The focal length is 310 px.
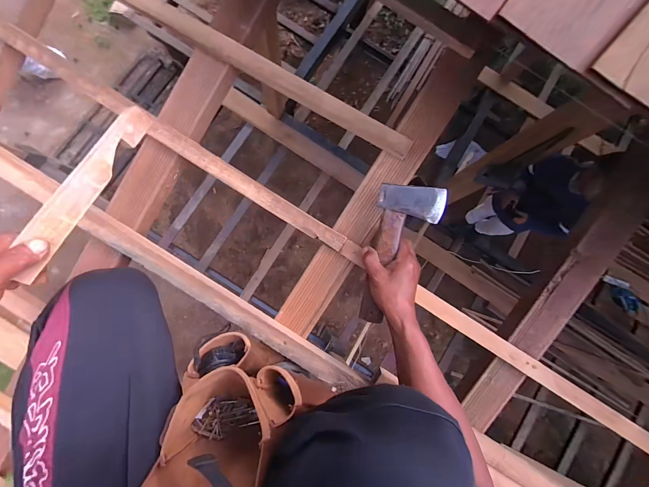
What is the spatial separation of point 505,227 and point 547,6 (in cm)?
268.9

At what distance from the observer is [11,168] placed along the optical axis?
0.54m

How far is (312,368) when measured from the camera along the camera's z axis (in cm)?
54.9

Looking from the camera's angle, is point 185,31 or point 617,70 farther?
point 185,31

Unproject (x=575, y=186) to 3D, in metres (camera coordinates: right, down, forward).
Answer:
(1.293, -0.296, 1.577)

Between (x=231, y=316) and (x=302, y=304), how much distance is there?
0.13 metres

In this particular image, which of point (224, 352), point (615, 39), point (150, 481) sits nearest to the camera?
point (615, 39)

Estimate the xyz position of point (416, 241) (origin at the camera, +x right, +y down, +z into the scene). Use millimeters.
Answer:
(834, -20, 2781)

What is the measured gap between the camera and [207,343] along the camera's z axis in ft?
1.60

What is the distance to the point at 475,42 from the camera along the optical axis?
1.542ft

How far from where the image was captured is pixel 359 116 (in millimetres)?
506

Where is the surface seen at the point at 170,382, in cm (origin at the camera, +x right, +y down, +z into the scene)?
(-22.3, 20.2, 44.6)

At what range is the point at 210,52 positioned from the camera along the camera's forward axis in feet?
1.68

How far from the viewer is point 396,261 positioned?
470mm

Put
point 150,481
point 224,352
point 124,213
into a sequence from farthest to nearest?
point 124,213 > point 224,352 > point 150,481

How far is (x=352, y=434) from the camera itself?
244 millimetres

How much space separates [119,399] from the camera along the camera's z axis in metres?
0.38

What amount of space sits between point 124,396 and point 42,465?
9.2cm

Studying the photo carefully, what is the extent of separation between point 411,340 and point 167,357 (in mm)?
361

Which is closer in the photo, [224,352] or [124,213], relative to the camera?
[224,352]

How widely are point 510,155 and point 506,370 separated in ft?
4.40

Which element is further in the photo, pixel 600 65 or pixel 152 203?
pixel 152 203

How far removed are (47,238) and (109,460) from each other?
0.26 m
